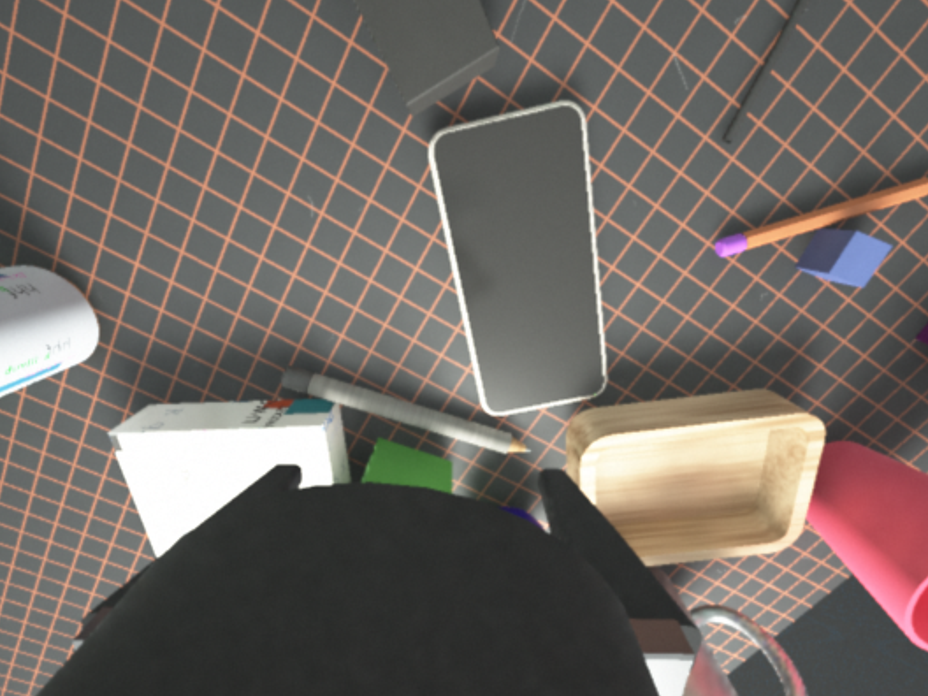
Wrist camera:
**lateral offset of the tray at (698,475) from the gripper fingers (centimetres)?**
The off-center distance of the tray at (698,475) from the gripper centerline is 16.0 centimetres to the right.

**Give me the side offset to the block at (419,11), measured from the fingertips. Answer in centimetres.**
Compared with the fingertips, the block at (419,11) sits off to the side by 0.6 centimetres to the left.

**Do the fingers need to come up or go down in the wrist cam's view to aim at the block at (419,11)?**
From the wrist cam's viewpoint, getting the tool on the block at (419,11) means going up.

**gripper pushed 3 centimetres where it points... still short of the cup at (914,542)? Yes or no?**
Yes

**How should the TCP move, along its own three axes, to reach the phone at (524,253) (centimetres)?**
Relative to the jaws and in their own frame, the phone at (524,253) is 4.1 centimetres to the right, 4.5 centimetres up and 11.7 centimetres forward.

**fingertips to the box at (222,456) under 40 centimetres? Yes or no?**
Yes

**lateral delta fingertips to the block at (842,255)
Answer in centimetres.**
The horizontal offset in the image from the tool tip to the block at (842,255) is 19.0 centimetres to the right.

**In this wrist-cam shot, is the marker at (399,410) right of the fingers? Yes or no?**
No

